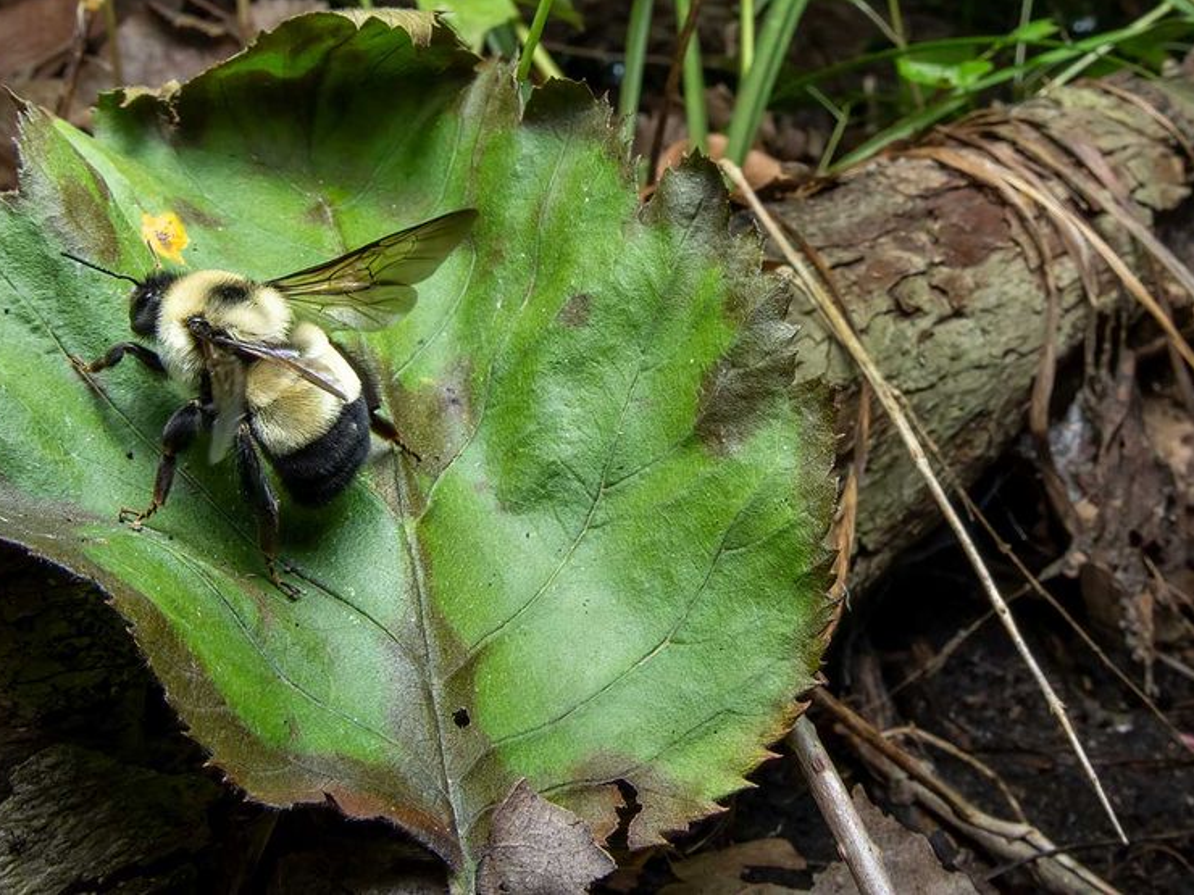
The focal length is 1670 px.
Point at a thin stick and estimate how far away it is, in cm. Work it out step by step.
Position in the image: (922, 465)
Edges: (723, 158), (1123, 839)
Span in the image = √((1123 - 723)² + (839 - 158)²) = 790 px
Real span ≈ 5.9 cm
Distance from the camera = focal length × real span / span in the image = 1670 × 5.9 / 790 = 12.5 cm
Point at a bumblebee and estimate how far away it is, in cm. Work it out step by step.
Position in the image: (278, 366)
Edges: (118, 515), (471, 212)
Span in the image = √((471 - 118)² + (515 - 212)²) = 465 px
Real span ≈ 2.9 cm
Distance from the camera = focal length × real span / span in the image = 1670 × 2.9 / 465 = 10.4 cm
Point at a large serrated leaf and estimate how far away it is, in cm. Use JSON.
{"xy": [505, 394], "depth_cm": 11.1}
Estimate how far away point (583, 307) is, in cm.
11.0
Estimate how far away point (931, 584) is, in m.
0.155
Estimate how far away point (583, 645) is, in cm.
10.3
